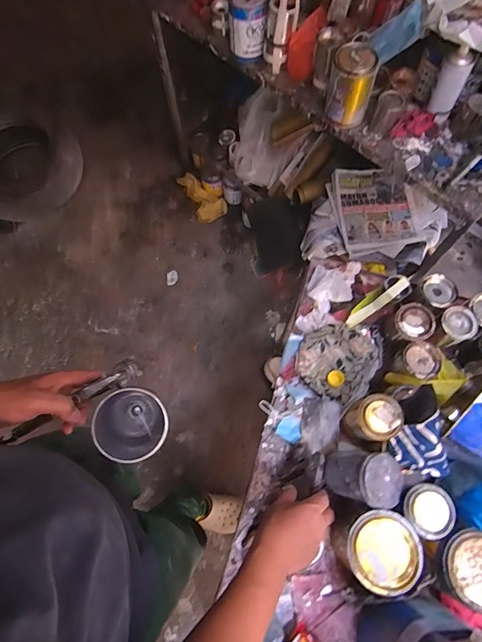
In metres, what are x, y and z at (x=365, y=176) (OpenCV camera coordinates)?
(0.481, -0.557, 1.458)

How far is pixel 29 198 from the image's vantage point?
5.734ft

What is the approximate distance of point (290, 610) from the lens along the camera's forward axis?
2.083 ft

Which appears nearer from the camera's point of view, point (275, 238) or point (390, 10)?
point (390, 10)

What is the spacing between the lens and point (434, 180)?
915 millimetres

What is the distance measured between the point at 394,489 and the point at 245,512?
26.7 centimetres

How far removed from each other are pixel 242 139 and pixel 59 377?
1.446 m

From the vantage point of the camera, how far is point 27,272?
1.652m

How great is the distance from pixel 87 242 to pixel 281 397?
53.04 inches

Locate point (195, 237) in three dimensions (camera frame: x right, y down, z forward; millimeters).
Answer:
(-208, -385, 1746)

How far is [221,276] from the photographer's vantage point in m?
1.676

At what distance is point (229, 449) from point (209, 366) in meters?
0.329

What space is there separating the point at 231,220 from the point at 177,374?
2.489ft

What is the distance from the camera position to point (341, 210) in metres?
1.429

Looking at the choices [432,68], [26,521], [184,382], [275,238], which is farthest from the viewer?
[275,238]

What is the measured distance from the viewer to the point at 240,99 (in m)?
1.729

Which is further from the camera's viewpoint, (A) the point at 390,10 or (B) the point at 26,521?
(A) the point at 390,10

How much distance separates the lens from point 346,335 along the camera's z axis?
79.2cm

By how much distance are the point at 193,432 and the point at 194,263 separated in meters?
0.719

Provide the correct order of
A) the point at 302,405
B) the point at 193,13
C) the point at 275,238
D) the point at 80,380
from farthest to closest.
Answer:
the point at 275,238 → the point at 193,13 → the point at 302,405 → the point at 80,380

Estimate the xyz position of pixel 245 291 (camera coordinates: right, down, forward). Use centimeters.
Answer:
(2.2, -12.8, 165.2)

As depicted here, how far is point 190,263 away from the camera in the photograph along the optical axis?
5.493 feet

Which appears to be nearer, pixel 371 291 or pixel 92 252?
pixel 371 291
